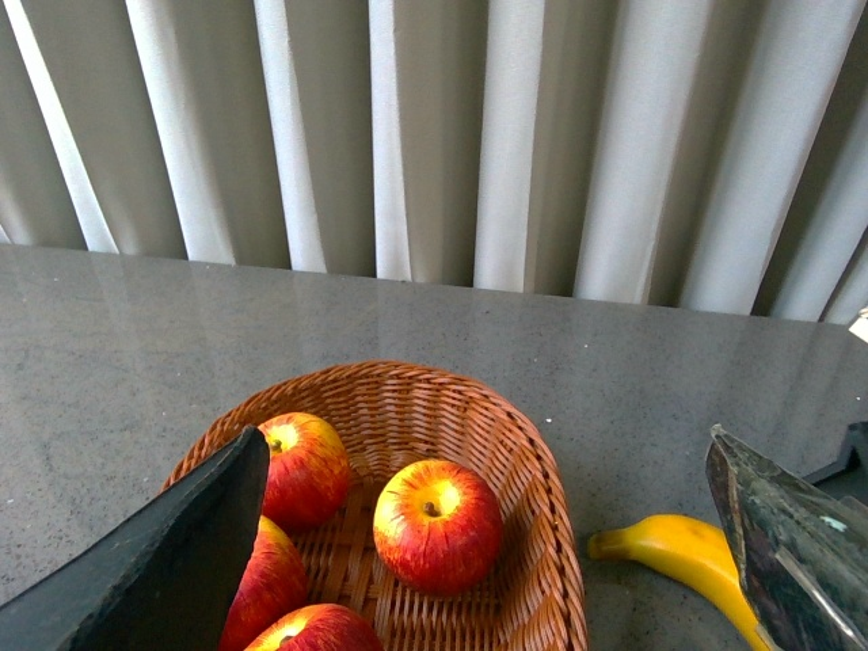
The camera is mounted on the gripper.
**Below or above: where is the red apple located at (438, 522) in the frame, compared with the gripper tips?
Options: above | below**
below

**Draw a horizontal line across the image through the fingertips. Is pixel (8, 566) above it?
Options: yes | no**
no

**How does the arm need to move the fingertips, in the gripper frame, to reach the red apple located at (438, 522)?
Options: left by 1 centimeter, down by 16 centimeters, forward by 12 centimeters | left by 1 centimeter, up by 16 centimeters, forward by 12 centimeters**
left by 1 centimeter, down by 16 centimeters, forward by 12 centimeters

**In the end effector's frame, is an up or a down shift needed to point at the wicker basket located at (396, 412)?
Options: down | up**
down

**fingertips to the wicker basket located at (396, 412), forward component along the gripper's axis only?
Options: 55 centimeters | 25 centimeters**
25 centimeters

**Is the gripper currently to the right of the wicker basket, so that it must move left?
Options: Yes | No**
Yes

